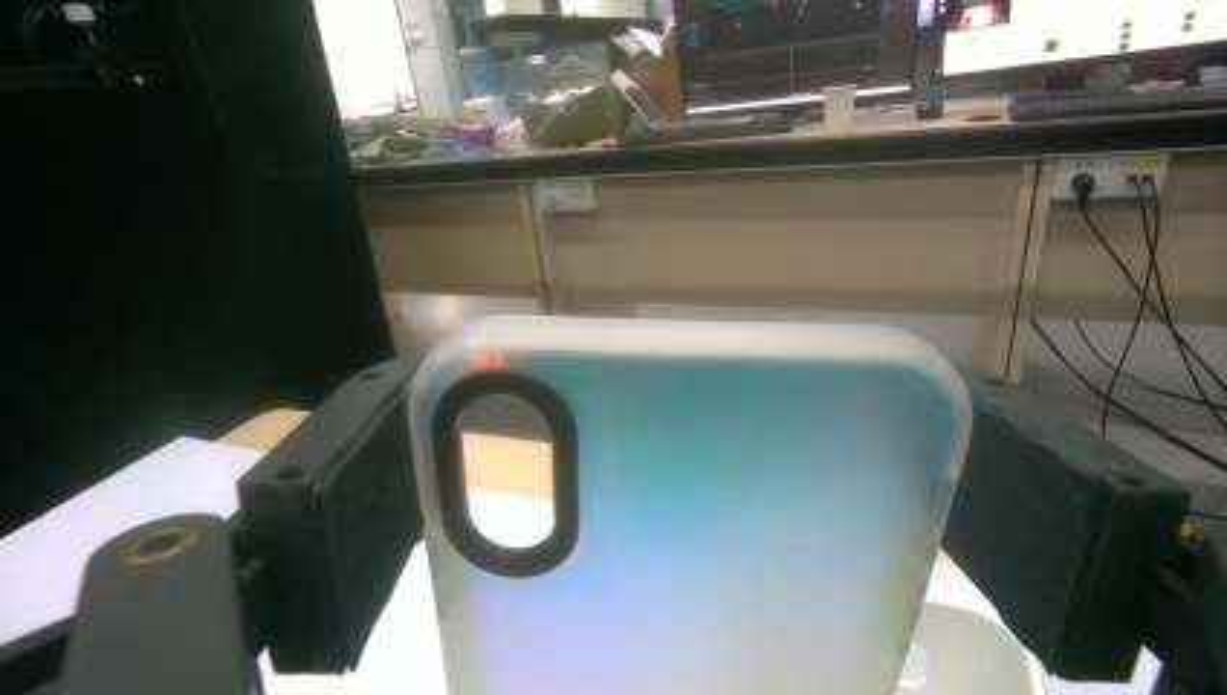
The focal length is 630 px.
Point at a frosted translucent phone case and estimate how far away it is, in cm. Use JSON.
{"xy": [765, 441], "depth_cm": 7.1}
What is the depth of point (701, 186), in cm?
152.8
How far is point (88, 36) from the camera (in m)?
1.167
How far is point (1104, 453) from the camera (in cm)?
6.9
